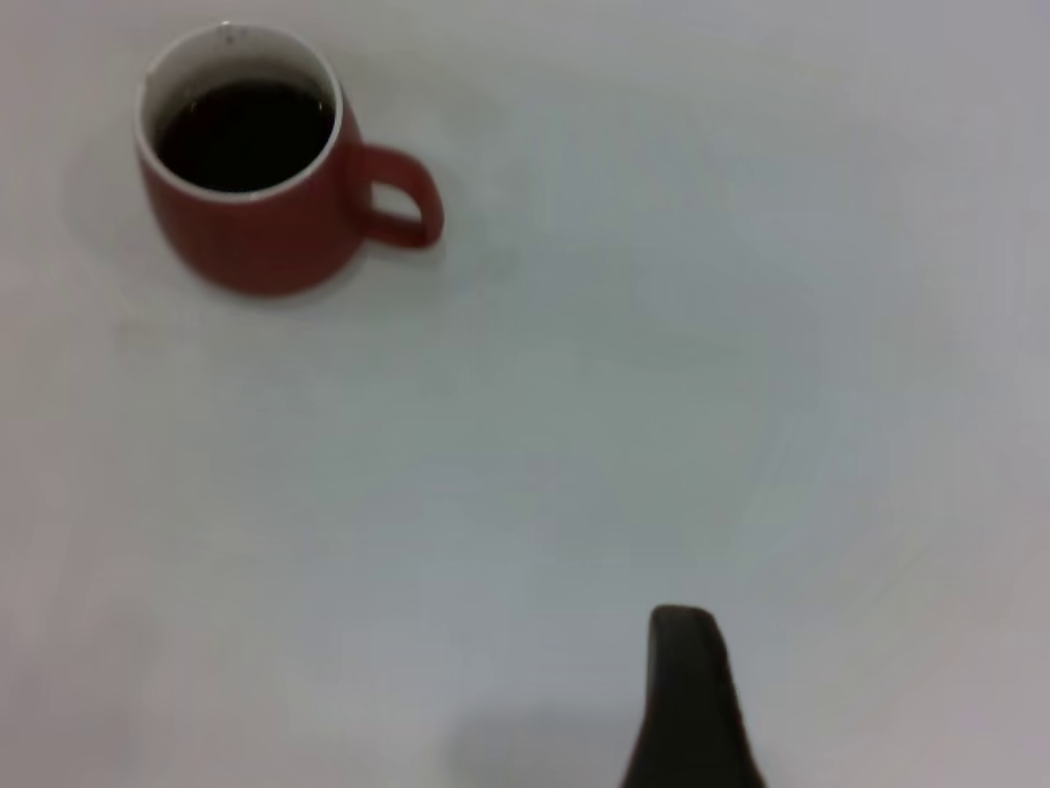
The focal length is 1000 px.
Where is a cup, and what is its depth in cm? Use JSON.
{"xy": [246, 230], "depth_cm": 39.8}
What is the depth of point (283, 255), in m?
0.421
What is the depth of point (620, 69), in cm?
51.1
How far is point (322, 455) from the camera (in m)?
0.433
